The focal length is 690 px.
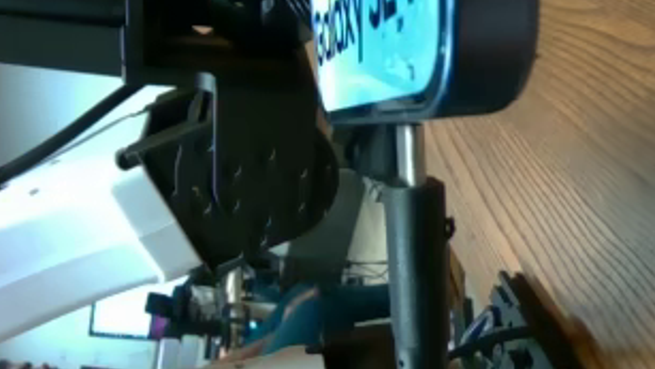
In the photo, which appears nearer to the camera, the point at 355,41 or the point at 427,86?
the point at 427,86

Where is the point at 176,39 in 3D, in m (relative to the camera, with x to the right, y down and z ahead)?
(-0.052, -0.051, 0.258)

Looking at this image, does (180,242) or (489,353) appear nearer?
(180,242)

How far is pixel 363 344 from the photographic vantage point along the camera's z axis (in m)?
0.369

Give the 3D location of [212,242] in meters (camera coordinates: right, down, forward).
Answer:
(-0.041, 0.022, 0.267)

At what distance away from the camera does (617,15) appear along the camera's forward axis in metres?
0.450

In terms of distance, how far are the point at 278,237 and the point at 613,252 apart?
244 mm

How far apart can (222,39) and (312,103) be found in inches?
1.57

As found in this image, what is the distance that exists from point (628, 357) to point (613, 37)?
0.216m

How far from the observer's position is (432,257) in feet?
0.294

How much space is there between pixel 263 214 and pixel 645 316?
238 mm

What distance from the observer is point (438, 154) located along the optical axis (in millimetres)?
763

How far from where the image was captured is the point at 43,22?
0.810 ft

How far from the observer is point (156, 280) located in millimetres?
285

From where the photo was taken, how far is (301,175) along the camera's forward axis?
0.258 meters

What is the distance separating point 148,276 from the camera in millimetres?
284

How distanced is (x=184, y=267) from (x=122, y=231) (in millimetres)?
26

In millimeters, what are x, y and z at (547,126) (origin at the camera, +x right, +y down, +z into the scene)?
(172, -45, 524)

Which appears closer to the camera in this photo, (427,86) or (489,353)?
(427,86)

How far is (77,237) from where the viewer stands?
27.6 centimetres

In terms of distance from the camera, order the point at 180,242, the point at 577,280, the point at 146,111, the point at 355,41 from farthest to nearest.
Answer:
1. the point at 577,280
2. the point at 146,111
3. the point at 180,242
4. the point at 355,41

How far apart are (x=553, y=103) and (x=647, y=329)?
0.695 feet

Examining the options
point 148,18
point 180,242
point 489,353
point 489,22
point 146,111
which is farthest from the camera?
point 489,353
